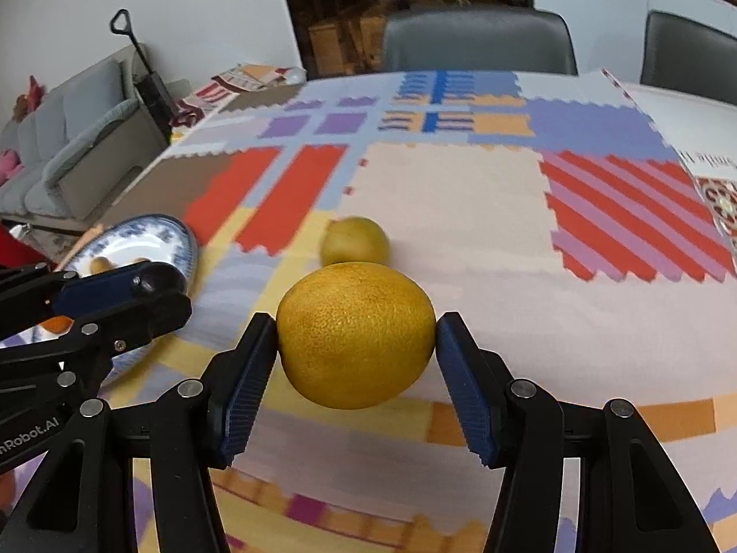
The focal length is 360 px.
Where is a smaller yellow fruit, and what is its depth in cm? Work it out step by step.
Position in the image: (355, 238)
Endpoints: (321, 242), (388, 240)
Size in the image = √((388 − 321)² + (242 − 240)²) = 67 px
True size ≈ 4.4 cm
Distance from the camera = focal length × true size ÷ size in the image = 360 × 4.4 ÷ 67 = 23.6 cm
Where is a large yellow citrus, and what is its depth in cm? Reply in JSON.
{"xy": [355, 327], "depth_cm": 9.7}
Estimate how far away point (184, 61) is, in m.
1.661
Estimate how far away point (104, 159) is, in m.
1.547
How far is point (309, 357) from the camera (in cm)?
9.8
